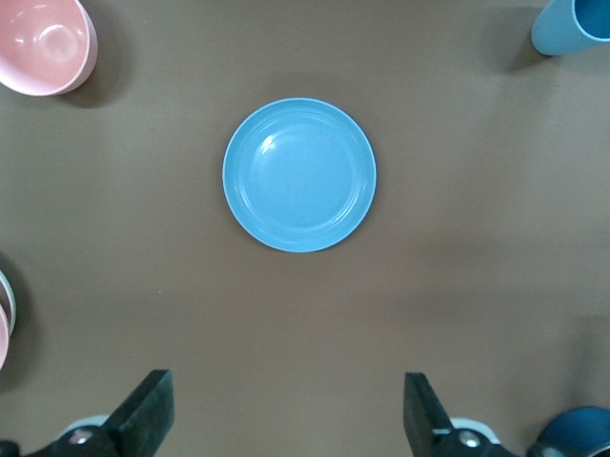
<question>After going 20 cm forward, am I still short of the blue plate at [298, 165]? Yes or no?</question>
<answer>yes</answer>
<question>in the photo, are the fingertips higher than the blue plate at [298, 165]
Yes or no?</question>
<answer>No.</answer>
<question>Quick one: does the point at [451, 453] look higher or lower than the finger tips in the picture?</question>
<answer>The point at [451, 453] is lower in the picture.</answer>
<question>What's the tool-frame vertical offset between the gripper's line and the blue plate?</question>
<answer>Should be 11.5 cm up.</answer>
